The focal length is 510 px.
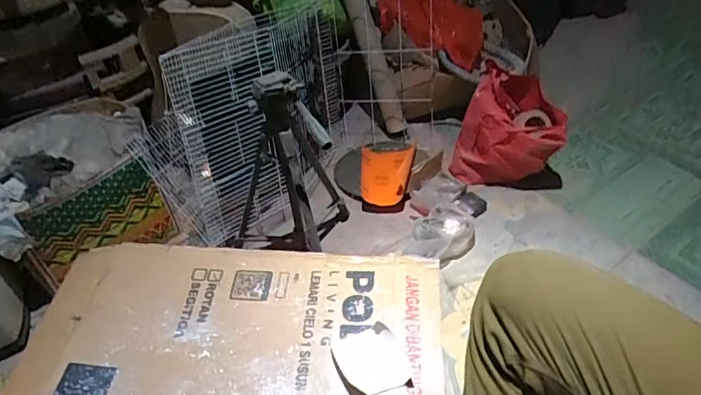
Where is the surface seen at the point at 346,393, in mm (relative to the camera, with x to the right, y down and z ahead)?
(-4, 229, 597)

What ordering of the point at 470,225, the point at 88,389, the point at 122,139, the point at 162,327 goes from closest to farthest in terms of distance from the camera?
the point at 88,389, the point at 162,327, the point at 122,139, the point at 470,225

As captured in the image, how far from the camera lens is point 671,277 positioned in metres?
1.209

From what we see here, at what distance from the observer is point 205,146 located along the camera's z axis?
115.2 cm

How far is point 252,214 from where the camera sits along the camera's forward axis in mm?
1294

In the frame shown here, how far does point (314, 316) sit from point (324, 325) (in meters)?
0.020

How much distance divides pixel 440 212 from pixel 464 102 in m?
0.577

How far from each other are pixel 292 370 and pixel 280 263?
0.161m

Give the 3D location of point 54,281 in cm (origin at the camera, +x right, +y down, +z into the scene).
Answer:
(-68.2, 19.2, 117.4)

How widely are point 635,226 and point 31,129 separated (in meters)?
1.536

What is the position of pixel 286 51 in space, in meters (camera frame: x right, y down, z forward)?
(-0.157, -0.356, 1.248)

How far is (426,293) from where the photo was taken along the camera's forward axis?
26.99 inches

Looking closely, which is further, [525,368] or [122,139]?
[122,139]

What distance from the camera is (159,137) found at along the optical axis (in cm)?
120.7

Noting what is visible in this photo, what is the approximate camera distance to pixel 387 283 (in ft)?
2.301

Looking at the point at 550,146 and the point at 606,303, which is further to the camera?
the point at 550,146

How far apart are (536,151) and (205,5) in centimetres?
91.2

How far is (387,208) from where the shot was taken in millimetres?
1400

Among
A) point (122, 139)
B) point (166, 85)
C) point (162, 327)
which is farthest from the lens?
point (122, 139)

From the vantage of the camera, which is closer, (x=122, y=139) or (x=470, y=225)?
(x=122, y=139)

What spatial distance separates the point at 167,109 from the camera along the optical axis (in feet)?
3.555

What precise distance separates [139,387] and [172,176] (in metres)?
0.682

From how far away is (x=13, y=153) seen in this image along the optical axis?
1.205 metres
